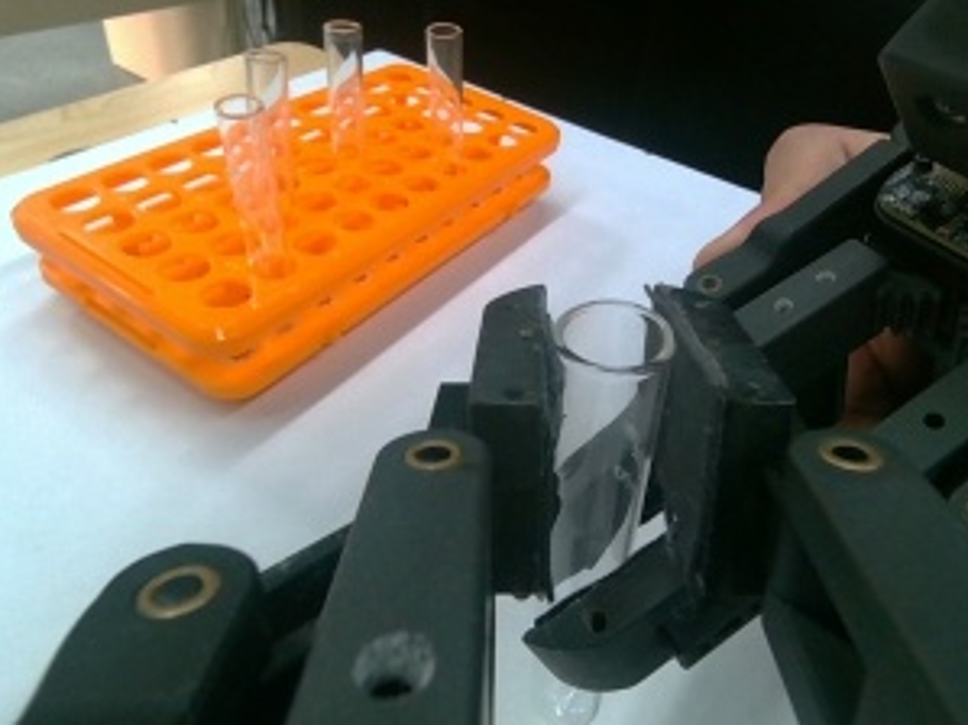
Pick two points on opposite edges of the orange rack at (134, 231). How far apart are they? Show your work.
True size ≈ 24.2 cm
Opposite edges: (91, 313), (559, 141)
Apparent size = √((559 - 91)² + (313 - 141)²) = 499 px
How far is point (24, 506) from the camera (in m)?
0.234
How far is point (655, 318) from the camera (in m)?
0.096
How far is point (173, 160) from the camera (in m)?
0.321
